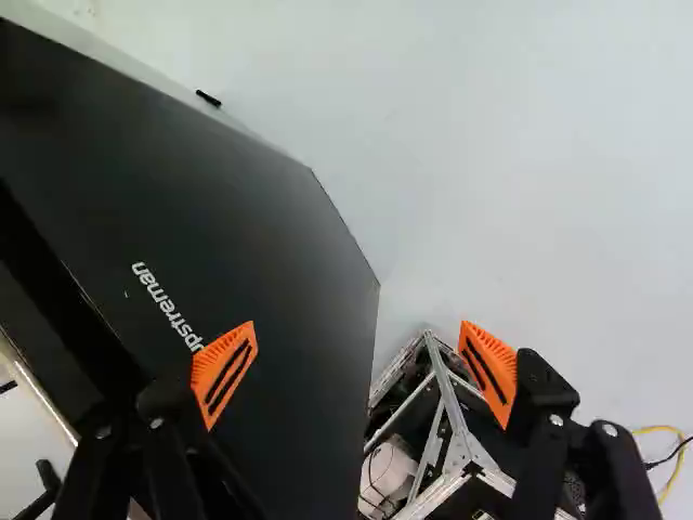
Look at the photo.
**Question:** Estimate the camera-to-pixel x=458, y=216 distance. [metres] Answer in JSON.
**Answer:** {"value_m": 0.828}

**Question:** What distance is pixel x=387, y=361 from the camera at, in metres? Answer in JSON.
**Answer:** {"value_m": 0.971}

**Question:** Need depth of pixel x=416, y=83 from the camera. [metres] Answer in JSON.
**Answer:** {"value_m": 0.763}

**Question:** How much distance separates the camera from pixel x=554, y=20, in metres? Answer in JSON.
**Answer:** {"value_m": 0.684}

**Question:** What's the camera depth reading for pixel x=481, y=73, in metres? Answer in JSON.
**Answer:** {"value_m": 0.737}

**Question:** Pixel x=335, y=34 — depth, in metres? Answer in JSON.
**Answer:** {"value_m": 0.756}

